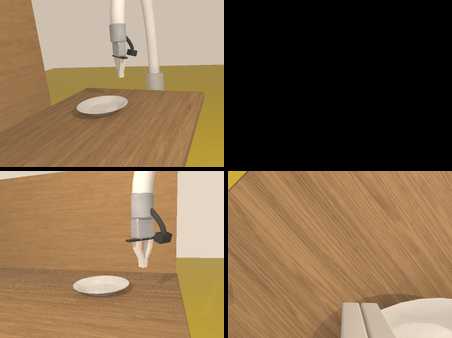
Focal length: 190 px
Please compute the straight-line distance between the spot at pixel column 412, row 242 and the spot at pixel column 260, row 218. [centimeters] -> approx. 13.2 centimeters
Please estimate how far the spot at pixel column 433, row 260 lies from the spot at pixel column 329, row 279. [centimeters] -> approx. 9.5 centimeters
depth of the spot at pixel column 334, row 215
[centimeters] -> approx. 15.4 centimeters
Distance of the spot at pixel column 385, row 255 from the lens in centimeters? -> approx. 16.7 centimeters
